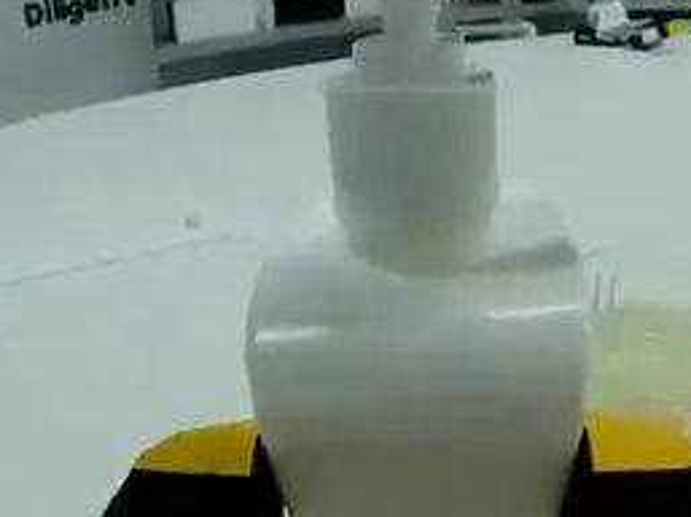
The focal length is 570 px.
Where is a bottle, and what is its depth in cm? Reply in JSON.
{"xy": [418, 329], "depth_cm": 8.6}
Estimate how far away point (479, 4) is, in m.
2.391
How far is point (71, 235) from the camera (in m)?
0.402
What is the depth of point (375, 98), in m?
0.089
